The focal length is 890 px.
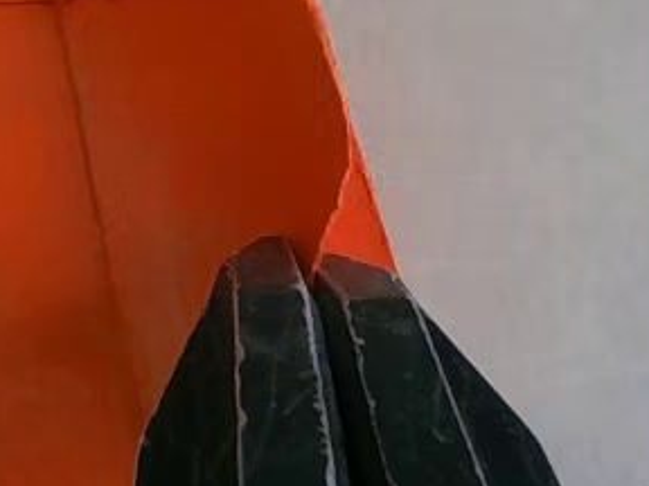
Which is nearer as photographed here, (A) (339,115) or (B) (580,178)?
(A) (339,115)

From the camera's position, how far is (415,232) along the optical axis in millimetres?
122

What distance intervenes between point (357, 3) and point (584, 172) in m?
0.042

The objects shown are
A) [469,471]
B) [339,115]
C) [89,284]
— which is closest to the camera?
[469,471]

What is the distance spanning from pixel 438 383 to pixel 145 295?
5.1cm

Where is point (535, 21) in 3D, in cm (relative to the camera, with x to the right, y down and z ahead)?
(3.3, -3.5, 14.0)

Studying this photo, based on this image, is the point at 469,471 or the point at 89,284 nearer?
the point at 469,471

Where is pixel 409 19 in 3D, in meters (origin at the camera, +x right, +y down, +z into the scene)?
(0.013, -0.034, 0.133)

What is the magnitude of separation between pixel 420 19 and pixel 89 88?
0.051m

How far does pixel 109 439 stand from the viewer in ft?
0.346

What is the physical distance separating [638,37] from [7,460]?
11.3cm

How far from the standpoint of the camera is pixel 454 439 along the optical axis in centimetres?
6.7

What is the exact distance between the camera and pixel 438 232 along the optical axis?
0.123 metres

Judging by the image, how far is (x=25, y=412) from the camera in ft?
0.340

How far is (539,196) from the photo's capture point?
129 millimetres

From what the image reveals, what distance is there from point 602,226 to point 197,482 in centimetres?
8.6

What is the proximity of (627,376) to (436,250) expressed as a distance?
0.031m

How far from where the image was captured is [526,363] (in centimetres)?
12.0

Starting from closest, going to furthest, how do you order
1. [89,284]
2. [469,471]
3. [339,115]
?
[469,471] < [339,115] < [89,284]

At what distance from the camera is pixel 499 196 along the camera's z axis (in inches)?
5.02

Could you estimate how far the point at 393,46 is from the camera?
0.428 feet

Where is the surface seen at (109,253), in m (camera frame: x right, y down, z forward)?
(-0.028, 0.001, 0.113)
